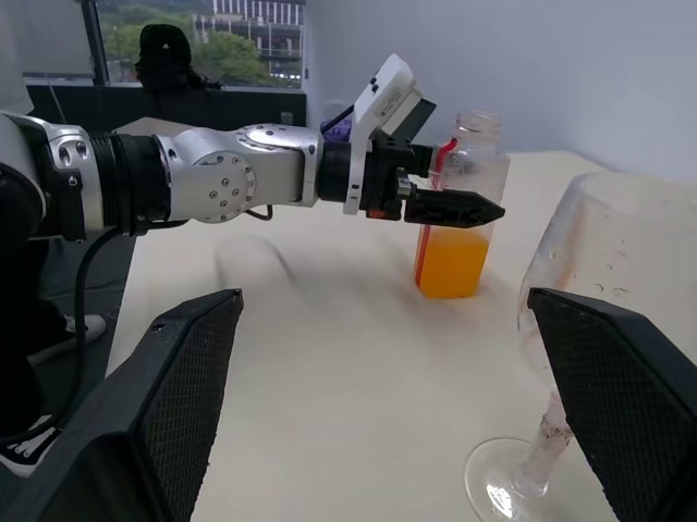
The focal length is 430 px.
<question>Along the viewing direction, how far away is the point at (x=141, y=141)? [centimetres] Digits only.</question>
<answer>29.0</answer>
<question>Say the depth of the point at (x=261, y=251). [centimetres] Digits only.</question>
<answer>46.2</answer>
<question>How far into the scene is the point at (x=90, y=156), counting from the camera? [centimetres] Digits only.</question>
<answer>26.9</answer>
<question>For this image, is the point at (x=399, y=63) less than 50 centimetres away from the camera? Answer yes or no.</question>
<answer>Yes</answer>
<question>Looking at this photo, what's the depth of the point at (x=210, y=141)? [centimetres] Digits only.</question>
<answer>30.8</answer>
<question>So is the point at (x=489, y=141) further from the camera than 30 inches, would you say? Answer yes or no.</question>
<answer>No</answer>
